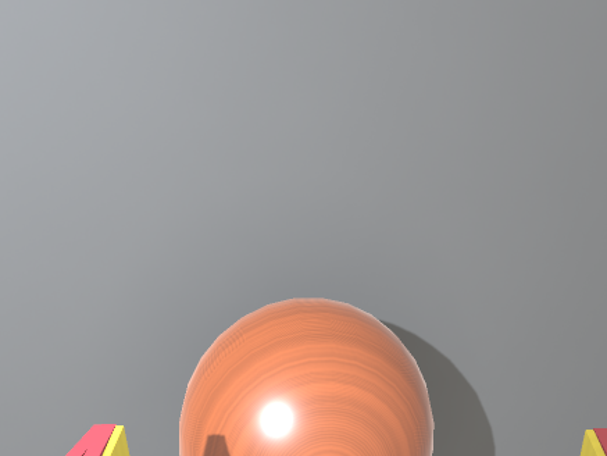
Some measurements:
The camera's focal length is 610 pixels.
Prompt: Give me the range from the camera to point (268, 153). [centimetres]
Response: approx. 19.2 cm

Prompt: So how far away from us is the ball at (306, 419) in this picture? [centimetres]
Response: approx. 13.7 cm

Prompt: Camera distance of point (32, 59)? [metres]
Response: approx. 0.181 m

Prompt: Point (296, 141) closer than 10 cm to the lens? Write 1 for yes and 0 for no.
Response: 0

